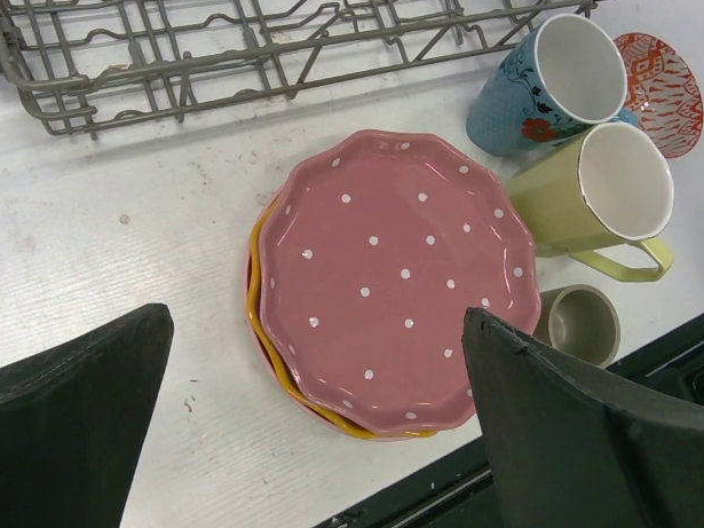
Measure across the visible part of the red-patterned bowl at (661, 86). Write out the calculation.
Actual size ~ 11.2 cm
Edges: (653, 37), (672, 158)
Size in the image = sqrt((672 - 653)**2 + (158 - 37)**2) = 122 px
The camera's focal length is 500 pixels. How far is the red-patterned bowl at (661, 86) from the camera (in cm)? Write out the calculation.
Depth = focal length * actual size / size in the image = 500 * 11.2 / 122 = 45.9 cm
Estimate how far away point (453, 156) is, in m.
0.343
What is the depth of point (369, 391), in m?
0.312
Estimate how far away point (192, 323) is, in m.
0.334
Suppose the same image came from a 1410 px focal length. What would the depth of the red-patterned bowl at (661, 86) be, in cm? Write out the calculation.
Depth = focal length * actual size / size in the image = 1410 * 11.2 / 122 = 129.4 cm
